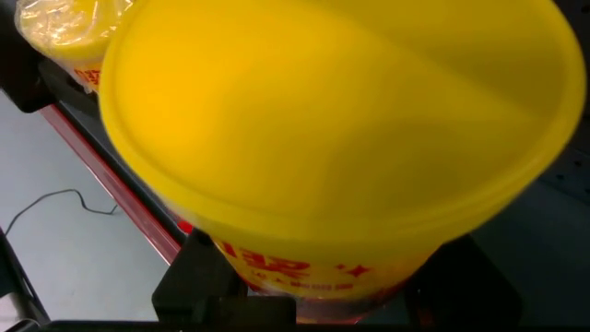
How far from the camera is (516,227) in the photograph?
0.259 metres

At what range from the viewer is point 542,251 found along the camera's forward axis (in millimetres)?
247

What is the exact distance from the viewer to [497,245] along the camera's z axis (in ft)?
0.822

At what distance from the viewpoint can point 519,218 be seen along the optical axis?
0.265 metres

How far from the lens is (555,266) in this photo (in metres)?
0.239

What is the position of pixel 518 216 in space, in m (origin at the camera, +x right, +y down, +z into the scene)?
(0.199, 0.045, 0.266)

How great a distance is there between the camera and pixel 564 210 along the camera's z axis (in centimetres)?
26.8

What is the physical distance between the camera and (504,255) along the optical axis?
24.5cm

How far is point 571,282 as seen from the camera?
0.231 meters

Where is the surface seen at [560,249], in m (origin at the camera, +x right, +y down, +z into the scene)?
(0.218, 0.069, 0.247)

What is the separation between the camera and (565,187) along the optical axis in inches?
10.86
